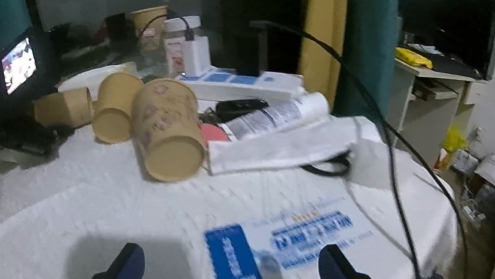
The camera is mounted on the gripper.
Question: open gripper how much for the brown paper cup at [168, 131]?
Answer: I'd estimate 6.2 cm.

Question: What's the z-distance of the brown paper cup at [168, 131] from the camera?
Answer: That's 21.7 cm.

